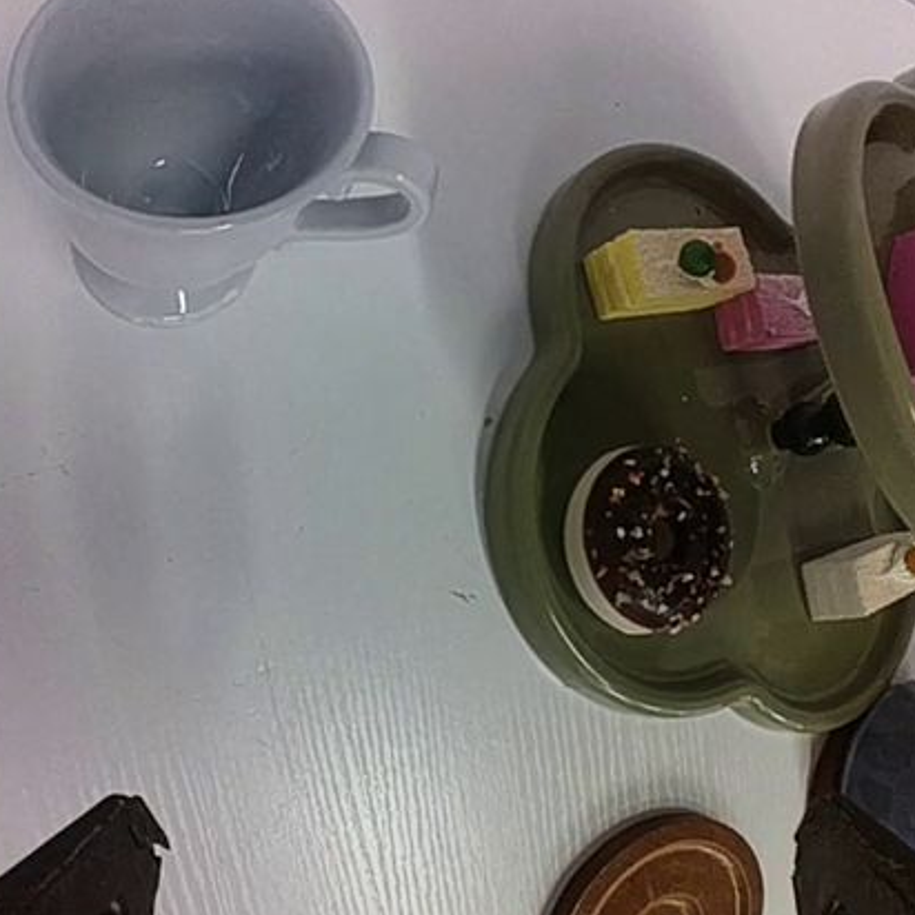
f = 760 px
Before grasping, the arm should get the pale bluish cup into the image centre. Should the camera yaw right or left?
[A] left [B] right
A

Should the gripper head left in the camera's view if it wants to get sideways closer to the pale bluish cup?
[A] yes [B] no
A

